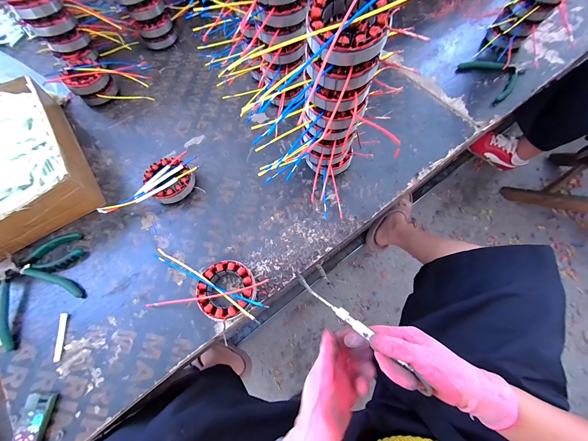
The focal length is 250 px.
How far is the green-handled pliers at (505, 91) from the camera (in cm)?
56.2
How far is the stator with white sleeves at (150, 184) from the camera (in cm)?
46.7
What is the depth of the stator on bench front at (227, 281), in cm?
38.8
